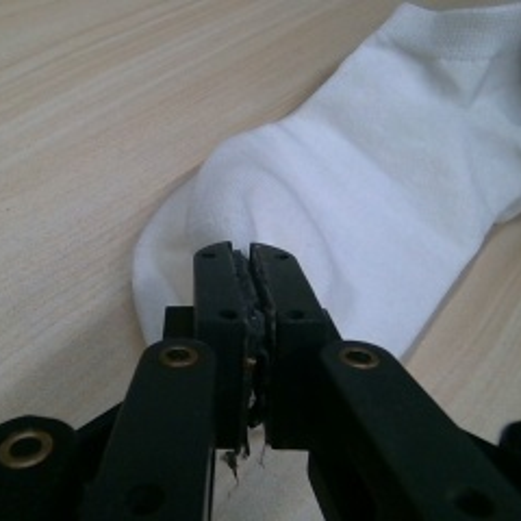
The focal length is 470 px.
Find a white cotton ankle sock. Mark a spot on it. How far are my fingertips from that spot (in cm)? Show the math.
Where the fingertips would meet: at (242, 292), depth ≈ 11.4 cm
White cotton ankle sock: at (372, 183), depth ≈ 16.6 cm
Ahead = object depth − fingertip depth = 16.6 − 11.4 = 5.2 cm
Right of the fingertips ≈ 5.0 cm
Down from the fingertips ≈ -3.5 cm
Distance = √(ahead² + right² + down²) = √(5.2² + 5.0² + (-3.5)²) = 8.0 cm
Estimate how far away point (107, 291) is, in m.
0.13
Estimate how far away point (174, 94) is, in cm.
17.9
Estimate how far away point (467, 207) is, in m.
0.17
